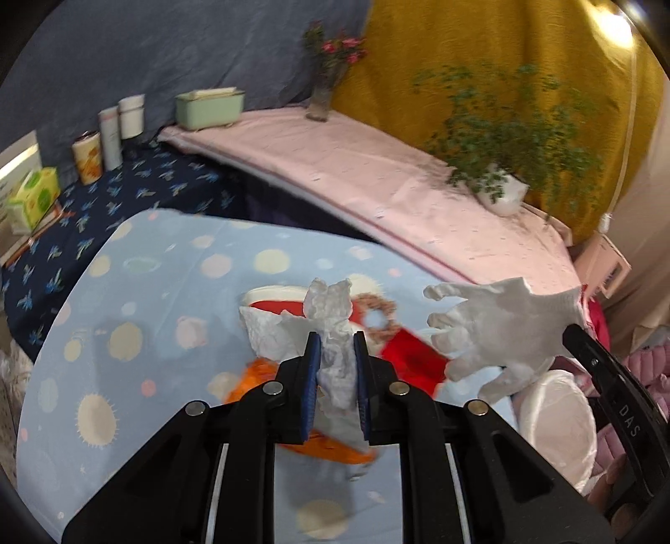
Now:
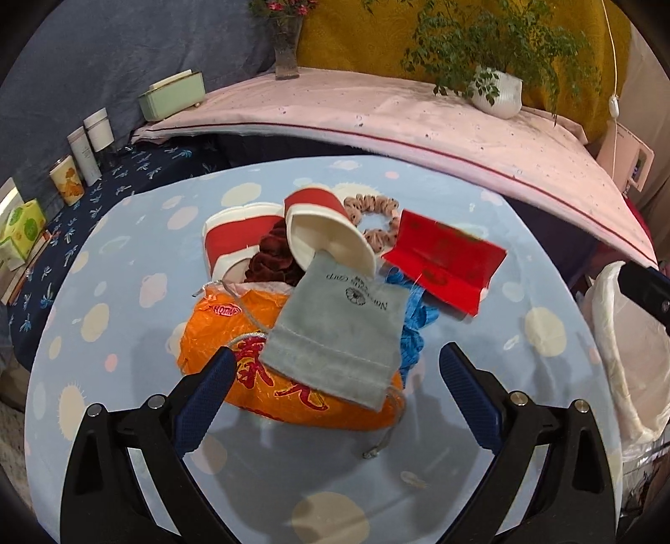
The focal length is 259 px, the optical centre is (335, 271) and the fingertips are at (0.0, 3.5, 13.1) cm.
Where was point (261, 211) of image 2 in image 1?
[295, 296]
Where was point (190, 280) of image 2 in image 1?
[228, 338]
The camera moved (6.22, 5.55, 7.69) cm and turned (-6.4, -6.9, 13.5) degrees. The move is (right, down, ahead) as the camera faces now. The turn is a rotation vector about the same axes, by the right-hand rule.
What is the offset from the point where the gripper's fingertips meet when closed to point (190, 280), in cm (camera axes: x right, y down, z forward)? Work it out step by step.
Match in image 1: (228, 338)
Lens distortion: too large to triangulate
Depth ≈ 21.2 cm
Right of the camera ≈ -13.4 cm
Down from the camera ≈ 0.8 cm
Offset = (right, down, depth) - fingertips = (-13.4, 0.8, 21.2) - (0.0, 3.5, 13.1) = (-13.4, -2.7, 8.1) cm
If I closed now, would that point be between the fingertips? no
